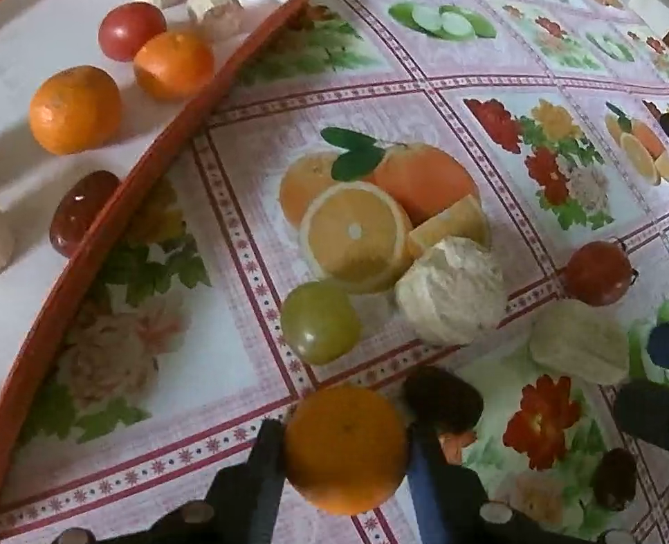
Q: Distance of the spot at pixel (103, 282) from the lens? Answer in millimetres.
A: 130 mm
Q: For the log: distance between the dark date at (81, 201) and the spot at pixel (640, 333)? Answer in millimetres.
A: 246 mm
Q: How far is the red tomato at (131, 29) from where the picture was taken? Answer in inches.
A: 5.8 in
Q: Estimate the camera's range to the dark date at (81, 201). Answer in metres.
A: 0.115 m
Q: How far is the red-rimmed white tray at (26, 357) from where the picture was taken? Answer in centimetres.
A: 8.5 cm
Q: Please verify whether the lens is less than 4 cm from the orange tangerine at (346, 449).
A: Nope
